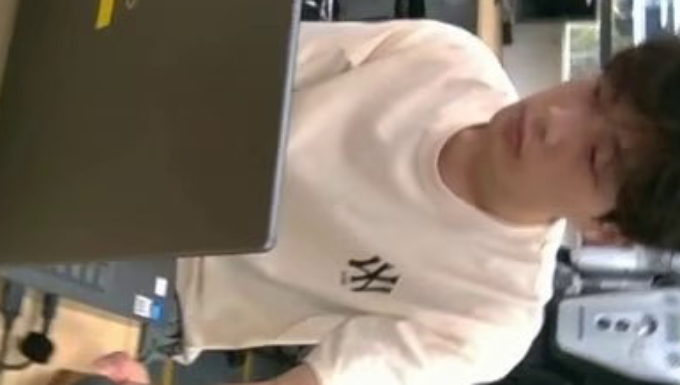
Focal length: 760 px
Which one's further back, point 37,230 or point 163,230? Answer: Point 37,230.
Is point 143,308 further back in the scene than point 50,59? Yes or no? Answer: Yes.
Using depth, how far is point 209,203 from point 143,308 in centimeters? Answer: 31.5 centimeters.
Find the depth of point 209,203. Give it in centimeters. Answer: 33.6 centimeters.
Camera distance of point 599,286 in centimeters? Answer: 208.1 centimeters.
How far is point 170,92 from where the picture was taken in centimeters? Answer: 37.5 centimeters.
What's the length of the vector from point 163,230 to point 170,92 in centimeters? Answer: 7.3 centimeters.
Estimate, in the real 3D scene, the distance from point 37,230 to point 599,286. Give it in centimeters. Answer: 187.4 centimeters.
